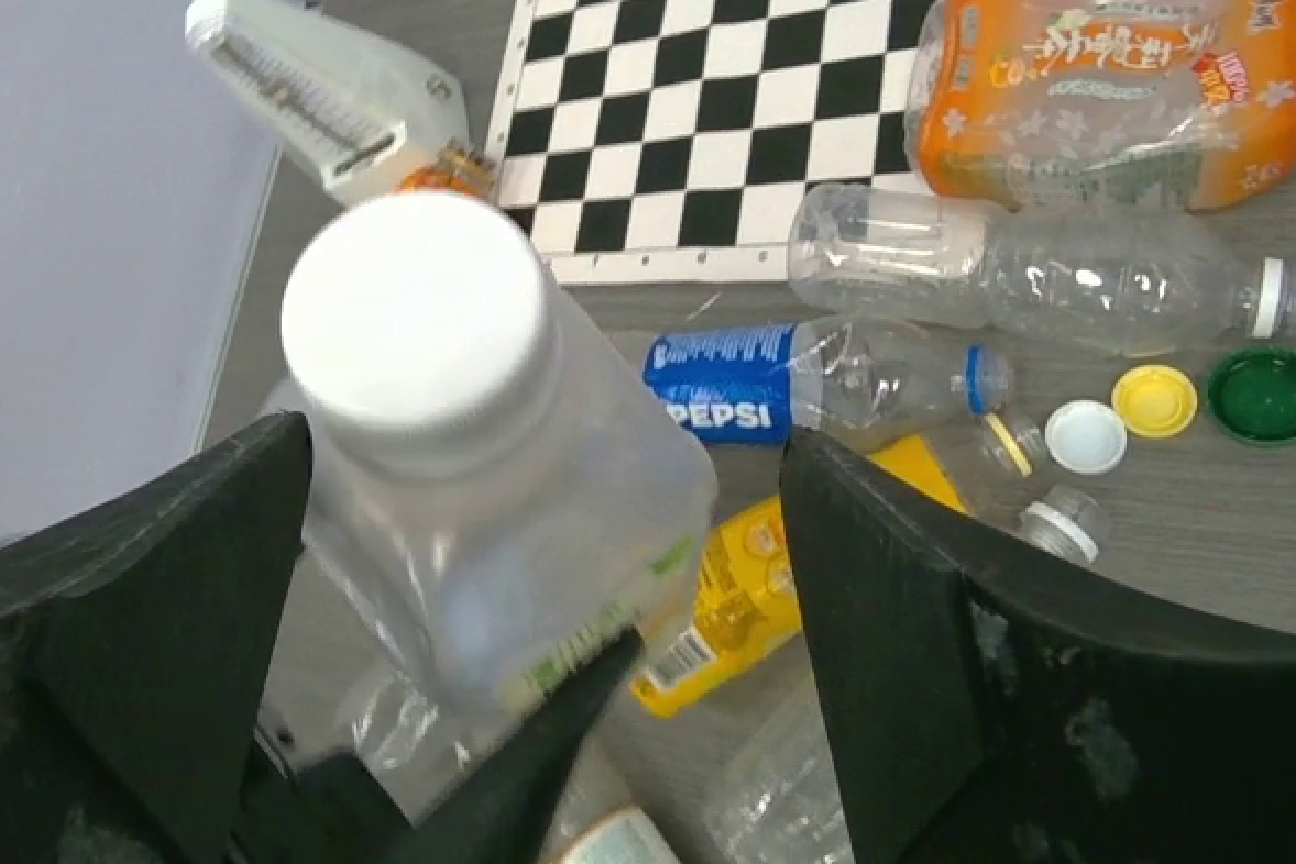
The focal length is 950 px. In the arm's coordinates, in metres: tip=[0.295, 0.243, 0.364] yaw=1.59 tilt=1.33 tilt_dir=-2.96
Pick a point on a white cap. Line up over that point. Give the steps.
White cap: pixel (419, 335)
Spot straight below the gripper: (537, 446)
Offset right in the image ~ -0.004 m
Offset up in the image ~ 0.011 m
Image right, in the arm's axes = (cos(yaw), sin(yaw)) = (cos(1.59), sin(1.59)) = (-0.019, 1.000)
Image up, in the arm's axes = (-sin(yaw), cos(yaw)) = (-1.000, -0.019)
Move = offset right * image right + offset up * image up = -0.004 * (-0.019, 1.000) + 0.011 * (-1.000, -0.019) = (-0.011, -0.004) m
New position = tip + move = (0.295, 0.243) + (-0.011, -0.004) = (0.284, 0.239) m
Distance to move = sqrt((-0.011)**2 + (-0.004)**2) = 0.012 m
Lined up before moving (within 0.02 m)? 0.012 < 0.02, so yes
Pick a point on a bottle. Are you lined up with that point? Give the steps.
Bottle: pixel (1118, 282)
Spot straight below the gripper: (537, 446)
Offset right in the image ~ 0.076 m
Offset up in the image ~ 0.127 m
Image right, in the arm's axes = (cos(yaw), sin(yaw)) = (cos(1.59), sin(1.59)) = (-0.019, 1.000)
Image up, in the arm's axes = (-sin(yaw), cos(yaw)) = (-1.000, -0.019)
Move = offset right * image right + offset up * image up = 0.076 * (-0.019, 1.000) + 0.127 * (-1.000, -0.019) = (-0.128, 0.074) m
New position = tip + move = (0.295, 0.243) + (-0.128, 0.074) = (0.167, 0.317) m
Distance to move = sqrt((-0.128)**2 + 0.074**2) = 0.148 m
Lined up (within 0.02 m)? 0.148 >= 0.02, so no
